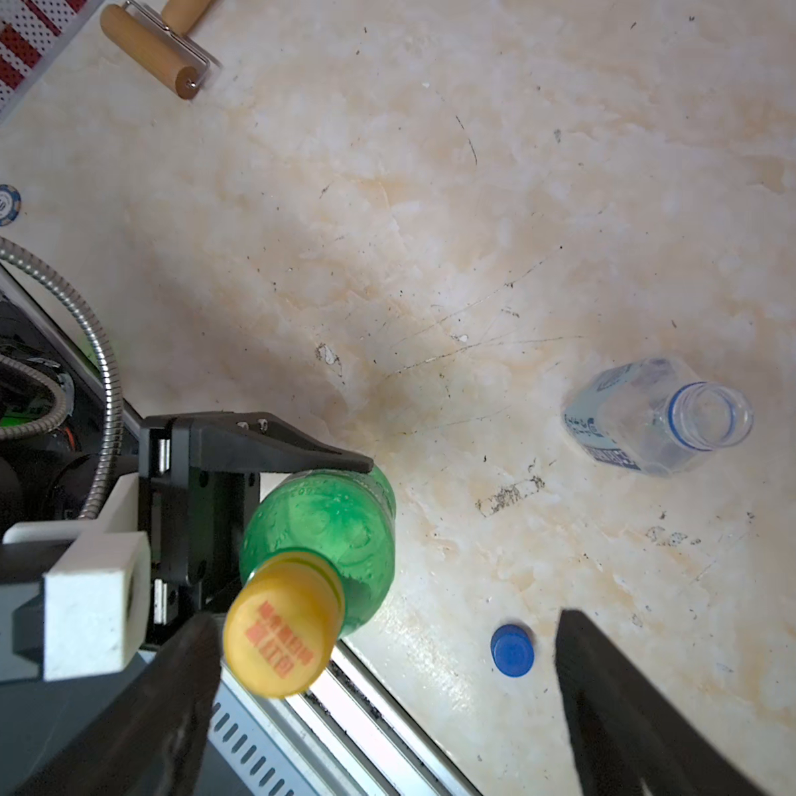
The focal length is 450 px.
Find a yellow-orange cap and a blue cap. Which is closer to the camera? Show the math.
Yellow-orange cap: pixel (272, 645), depth ≈ 11.1 cm
Blue cap: pixel (511, 642), depth ≈ 34.5 cm
Comparison: 11.1 < 34.5
Answer: yellow-orange cap
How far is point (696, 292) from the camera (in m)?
0.366
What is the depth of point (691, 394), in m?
0.219
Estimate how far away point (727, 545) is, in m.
0.345
